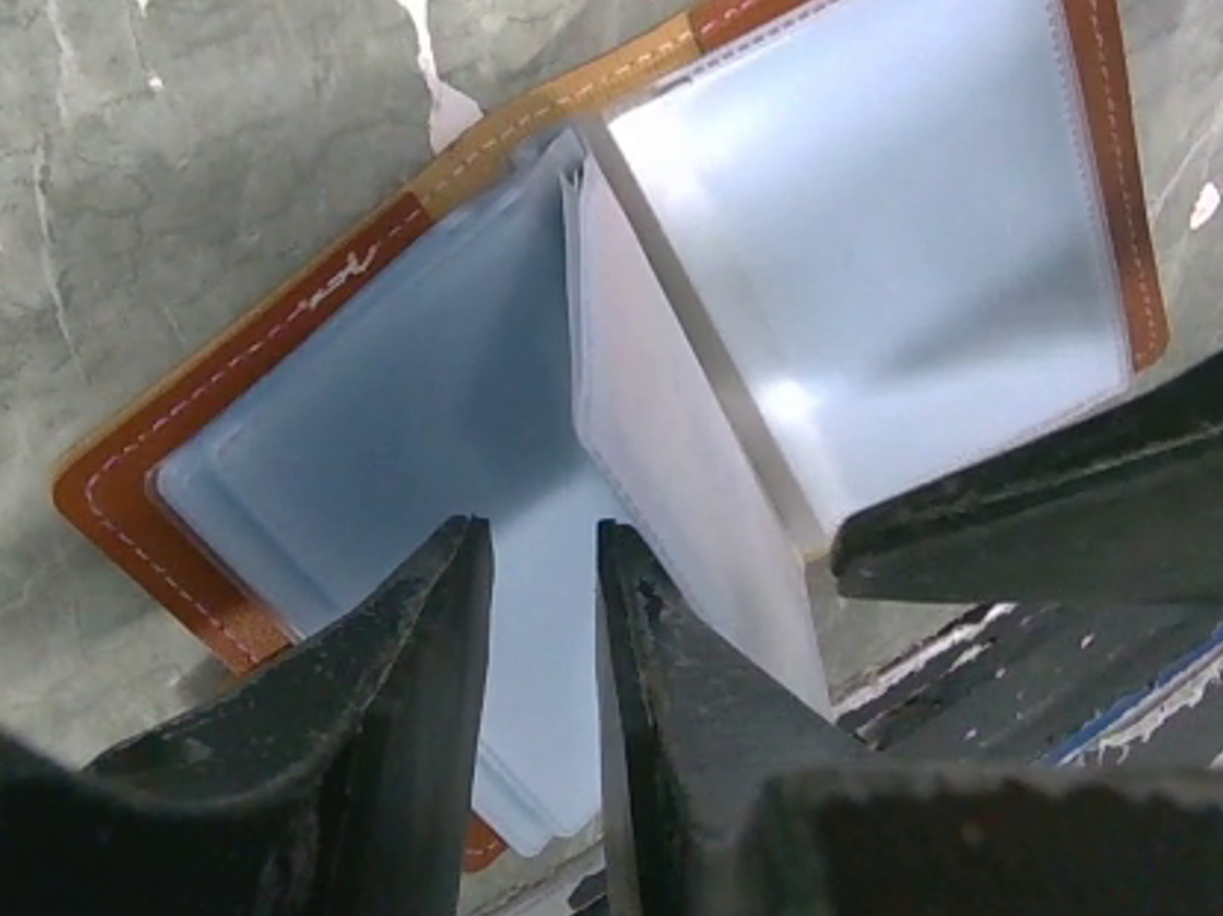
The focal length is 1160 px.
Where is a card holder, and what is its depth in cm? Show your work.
Position in the image: (861, 163)
Edge pixels: (176, 615), (1123, 68)
Apparent size = √((1123 − 176)² + (615 − 68)²) = 1094 px
Real size ≈ 15.4 cm
Distance from the camera = focal length × real size ÷ apparent size = 1160 × 15.4 ÷ 1094 = 16.3 cm
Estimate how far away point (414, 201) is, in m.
0.147
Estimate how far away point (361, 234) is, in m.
0.145
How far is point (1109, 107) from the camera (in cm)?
17.0
